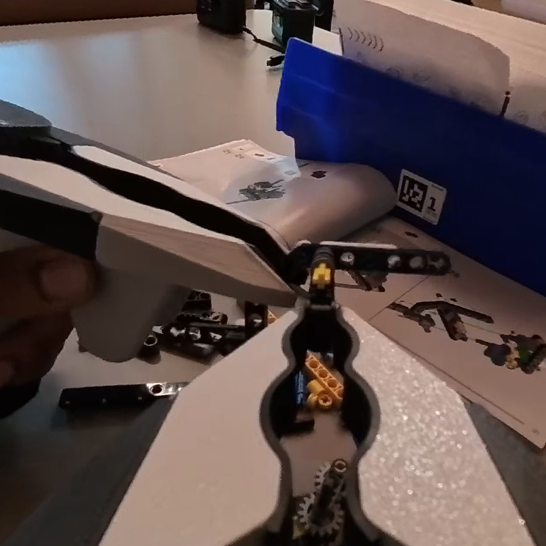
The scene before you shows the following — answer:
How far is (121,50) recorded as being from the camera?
0.696 metres

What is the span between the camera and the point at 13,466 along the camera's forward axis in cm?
20.3

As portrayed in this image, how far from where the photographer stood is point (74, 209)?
14.4 centimetres

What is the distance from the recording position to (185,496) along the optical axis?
0.234 ft

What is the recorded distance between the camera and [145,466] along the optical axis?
0.078 meters

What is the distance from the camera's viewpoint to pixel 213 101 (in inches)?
22.67

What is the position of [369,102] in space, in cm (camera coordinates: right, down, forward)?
(7.2, -11.8, 36.3)

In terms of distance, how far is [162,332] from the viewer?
0.266 metres

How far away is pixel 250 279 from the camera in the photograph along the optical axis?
15.8 centimetres

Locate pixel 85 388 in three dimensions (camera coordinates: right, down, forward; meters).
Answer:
(-0.088, 0.058, 0.230)

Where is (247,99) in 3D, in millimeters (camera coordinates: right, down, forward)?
(-25, -189, 591)

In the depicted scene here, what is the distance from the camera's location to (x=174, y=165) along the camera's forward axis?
43.3 centimetres
